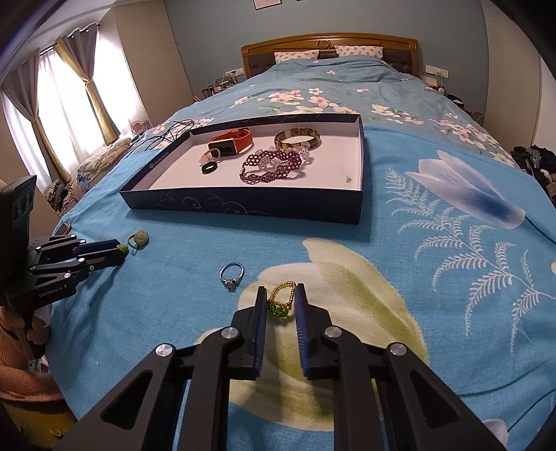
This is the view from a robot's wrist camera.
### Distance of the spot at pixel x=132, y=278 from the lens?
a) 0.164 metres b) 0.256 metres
a

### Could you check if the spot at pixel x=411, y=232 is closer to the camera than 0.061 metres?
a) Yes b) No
b

